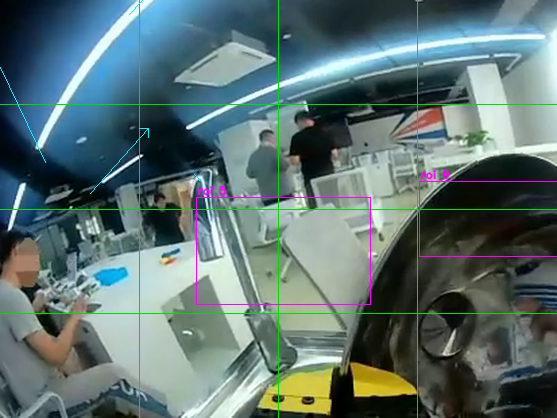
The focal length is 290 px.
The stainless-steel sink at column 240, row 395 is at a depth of 0.35 m.
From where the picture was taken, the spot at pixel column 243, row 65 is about 3.21 m away.
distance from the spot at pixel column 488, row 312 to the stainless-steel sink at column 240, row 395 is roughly 0.36 m
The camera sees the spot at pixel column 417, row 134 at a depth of 5.10 m.
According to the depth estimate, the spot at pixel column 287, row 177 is 3.28 m from the camera.
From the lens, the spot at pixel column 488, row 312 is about 0.13 m away.
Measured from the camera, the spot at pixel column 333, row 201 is 2.23 m away.
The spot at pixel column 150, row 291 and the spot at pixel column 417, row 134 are 5.46 m apart.
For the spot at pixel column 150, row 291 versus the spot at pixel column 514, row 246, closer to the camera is the spot at pixel column 514, row 246.
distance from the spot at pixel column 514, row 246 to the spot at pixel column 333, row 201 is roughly 2.13 m
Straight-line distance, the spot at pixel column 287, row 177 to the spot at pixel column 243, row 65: 1.53 m.
